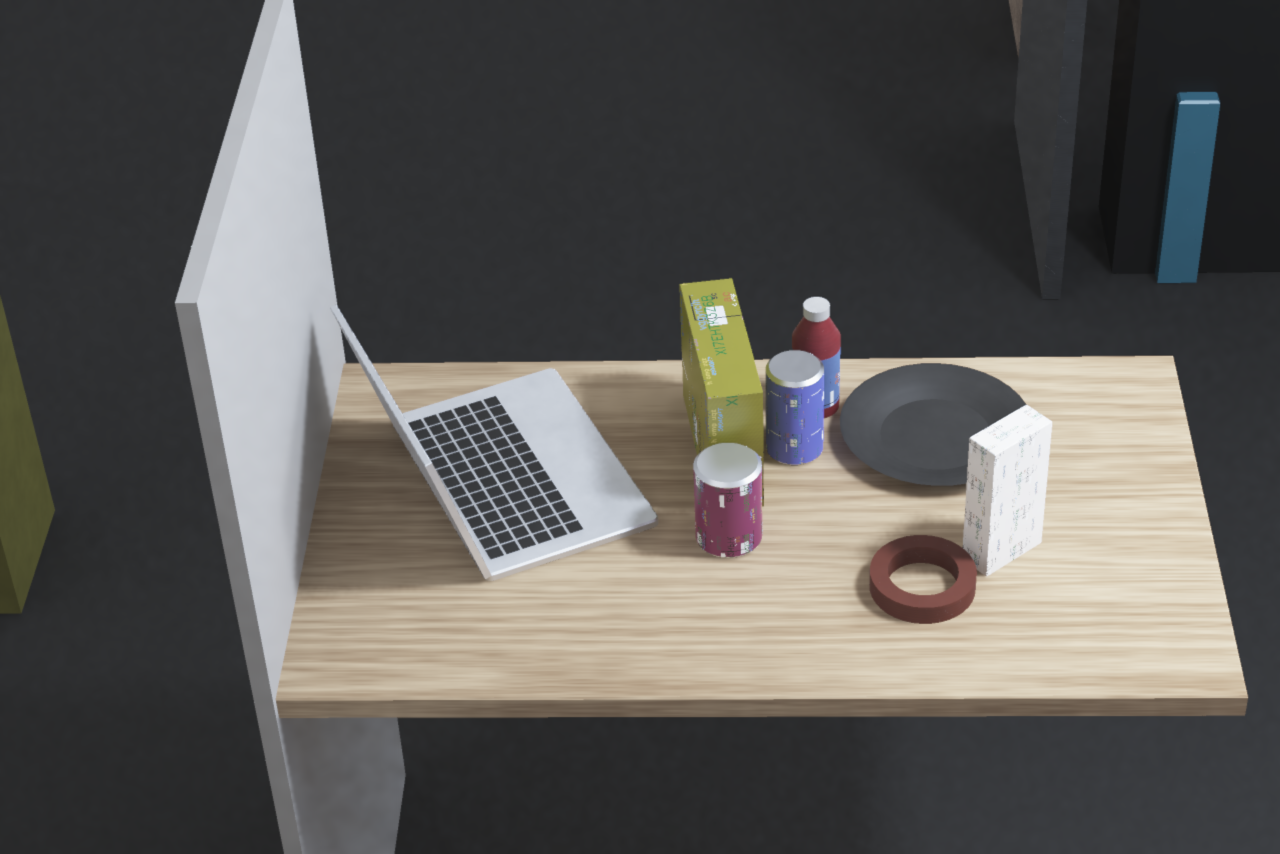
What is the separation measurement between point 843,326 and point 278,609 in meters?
1.858

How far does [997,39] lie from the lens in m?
4.944

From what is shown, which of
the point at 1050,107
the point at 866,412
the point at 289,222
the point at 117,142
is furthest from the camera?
the point at 117,142

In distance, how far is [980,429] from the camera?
9.278 ft

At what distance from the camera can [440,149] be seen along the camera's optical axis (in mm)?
4708

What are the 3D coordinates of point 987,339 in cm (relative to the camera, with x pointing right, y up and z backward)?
(59.6, 15.0, -418.6)

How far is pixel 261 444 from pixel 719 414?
50.2cm

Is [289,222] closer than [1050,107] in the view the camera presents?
Yes

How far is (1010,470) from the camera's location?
8.419 feet

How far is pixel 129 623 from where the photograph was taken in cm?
372.4

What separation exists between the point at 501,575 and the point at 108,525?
1.418 m

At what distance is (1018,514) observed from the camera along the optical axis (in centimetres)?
262.1

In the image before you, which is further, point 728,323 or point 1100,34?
point 1100,34

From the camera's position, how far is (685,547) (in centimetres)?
269.7

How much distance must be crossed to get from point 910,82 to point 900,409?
2.090m

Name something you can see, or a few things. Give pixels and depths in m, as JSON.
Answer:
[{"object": "can", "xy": [794, 407], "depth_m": 2.738}, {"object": "box", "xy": [719, 369], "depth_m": 2.671}]

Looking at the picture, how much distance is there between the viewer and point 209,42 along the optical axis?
198.88 inches

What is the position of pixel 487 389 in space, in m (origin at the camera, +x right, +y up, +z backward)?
(-0.182, 0.045, -2.907)
